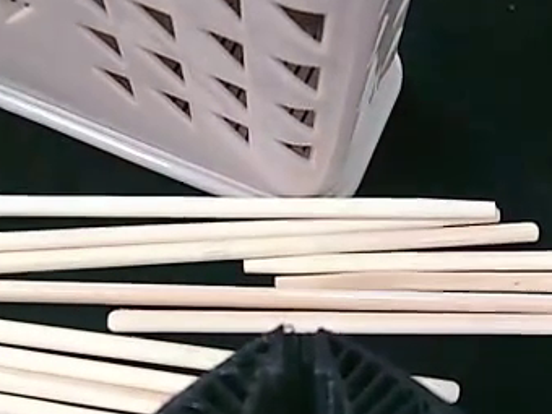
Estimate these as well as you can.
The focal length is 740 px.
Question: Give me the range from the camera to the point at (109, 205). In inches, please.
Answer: Looks like 8.1 inches.

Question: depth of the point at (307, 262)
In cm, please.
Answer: The camera is 19.8 centimetres from the point at (307, 262).

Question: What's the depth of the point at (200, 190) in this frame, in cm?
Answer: 21.3 centimetres, roughly.

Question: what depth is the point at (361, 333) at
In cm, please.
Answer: I'd say 19.1 centimetres.

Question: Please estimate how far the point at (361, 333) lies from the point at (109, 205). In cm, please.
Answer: Roughly 7.6 centimetres.

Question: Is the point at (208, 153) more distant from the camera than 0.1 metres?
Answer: yes

